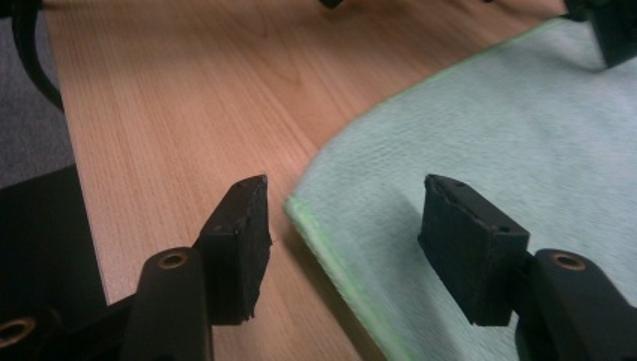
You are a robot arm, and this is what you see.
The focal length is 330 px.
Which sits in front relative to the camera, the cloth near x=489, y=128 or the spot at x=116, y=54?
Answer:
The cloth near x=489, y=128.
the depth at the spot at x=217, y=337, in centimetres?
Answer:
9.9 cm.
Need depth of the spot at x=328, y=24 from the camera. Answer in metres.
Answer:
0.177 m.
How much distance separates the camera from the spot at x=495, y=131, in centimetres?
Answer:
14.0 cm.
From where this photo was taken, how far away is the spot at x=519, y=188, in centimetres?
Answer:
12.6 cm.
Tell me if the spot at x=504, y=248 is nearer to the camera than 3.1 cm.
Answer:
No.
